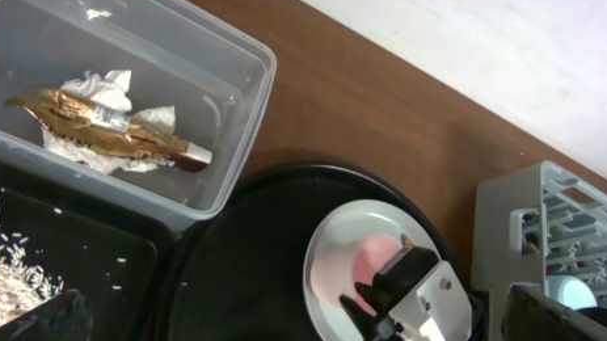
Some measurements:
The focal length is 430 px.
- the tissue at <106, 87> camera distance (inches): 15
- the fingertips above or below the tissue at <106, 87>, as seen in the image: below
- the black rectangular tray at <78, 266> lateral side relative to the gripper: left
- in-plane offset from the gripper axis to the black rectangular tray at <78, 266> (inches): left 8 / down 7
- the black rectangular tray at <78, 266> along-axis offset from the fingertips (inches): 9
